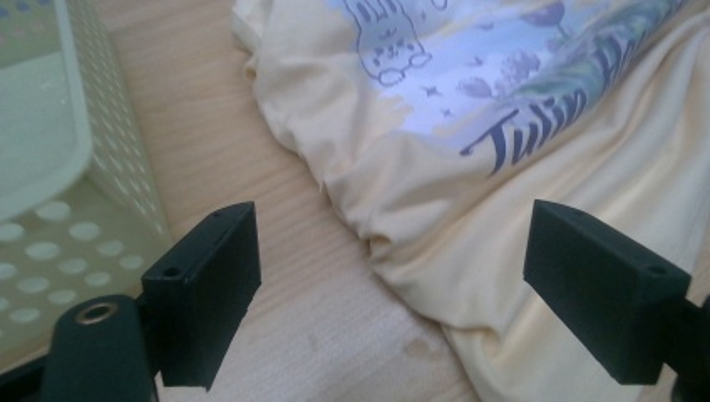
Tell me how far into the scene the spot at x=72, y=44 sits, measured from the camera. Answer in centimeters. 16.6 centimeters
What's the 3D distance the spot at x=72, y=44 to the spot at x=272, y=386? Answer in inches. 7.1 inches
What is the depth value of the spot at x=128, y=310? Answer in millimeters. 63 millimeters
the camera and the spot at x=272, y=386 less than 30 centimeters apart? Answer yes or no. Yes
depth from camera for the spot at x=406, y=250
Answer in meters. 0.178 meters
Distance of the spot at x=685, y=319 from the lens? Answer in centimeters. 6.2 centimeters
